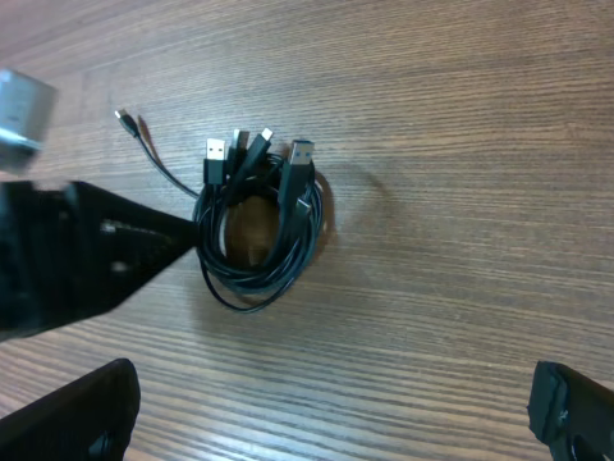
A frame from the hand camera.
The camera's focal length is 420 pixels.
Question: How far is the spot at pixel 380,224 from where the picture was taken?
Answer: ~25 cm

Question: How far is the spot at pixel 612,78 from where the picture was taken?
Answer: ~20 cm

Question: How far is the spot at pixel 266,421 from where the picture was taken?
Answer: ~28 cm

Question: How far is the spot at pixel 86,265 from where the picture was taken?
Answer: ~20 cm

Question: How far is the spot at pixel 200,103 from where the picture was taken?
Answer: ~34 cm

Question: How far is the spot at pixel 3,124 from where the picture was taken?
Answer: ~21 cm

